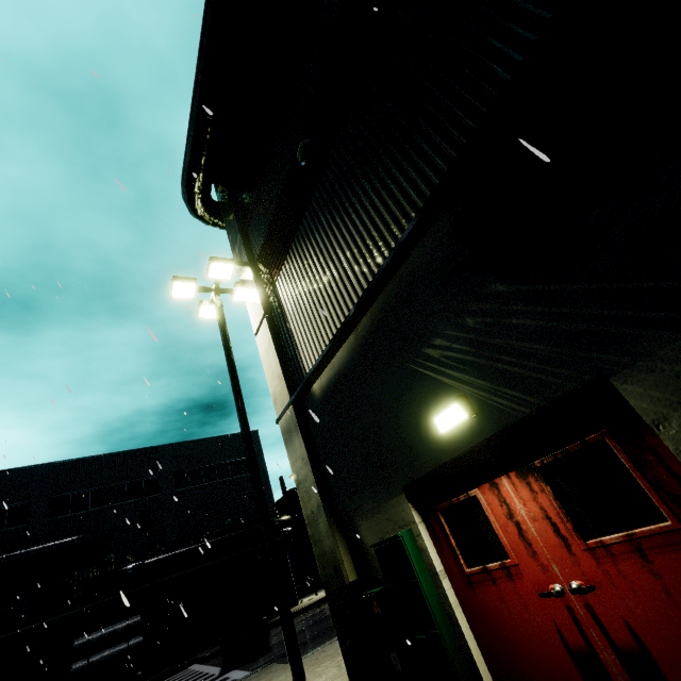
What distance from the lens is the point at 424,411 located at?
4.46 metres

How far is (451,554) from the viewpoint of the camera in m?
4.25

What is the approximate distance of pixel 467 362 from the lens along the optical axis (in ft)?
12.8

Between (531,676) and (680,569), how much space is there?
2.01m

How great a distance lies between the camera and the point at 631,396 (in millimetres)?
2668

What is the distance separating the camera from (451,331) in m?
4.08

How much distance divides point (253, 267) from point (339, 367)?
4803mm

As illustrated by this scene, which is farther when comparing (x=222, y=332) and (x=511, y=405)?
(x=222, y=332)

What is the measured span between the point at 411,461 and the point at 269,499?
3001cm

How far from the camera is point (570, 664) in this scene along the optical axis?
3.14 meters

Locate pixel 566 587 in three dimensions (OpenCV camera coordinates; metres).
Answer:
(2.10, 2.30, 3.17)

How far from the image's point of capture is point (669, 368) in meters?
2.48

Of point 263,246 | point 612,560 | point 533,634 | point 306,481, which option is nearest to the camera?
point 612,560

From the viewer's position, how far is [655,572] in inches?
104

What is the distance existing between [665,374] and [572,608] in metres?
2.31

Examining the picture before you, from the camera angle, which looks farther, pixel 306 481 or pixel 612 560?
pixel 306 481

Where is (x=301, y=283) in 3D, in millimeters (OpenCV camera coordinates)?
(-836, -1226, 7332)

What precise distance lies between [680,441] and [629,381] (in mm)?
492

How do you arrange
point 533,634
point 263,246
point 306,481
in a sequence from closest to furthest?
point 533,634 < point 306,481 < point 263,246

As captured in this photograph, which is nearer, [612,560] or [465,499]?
[612,560]

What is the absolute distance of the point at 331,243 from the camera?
20.7 ft

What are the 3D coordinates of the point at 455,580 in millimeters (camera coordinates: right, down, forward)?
(1424, 2959, 4199)

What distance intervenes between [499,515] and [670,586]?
1.37 m
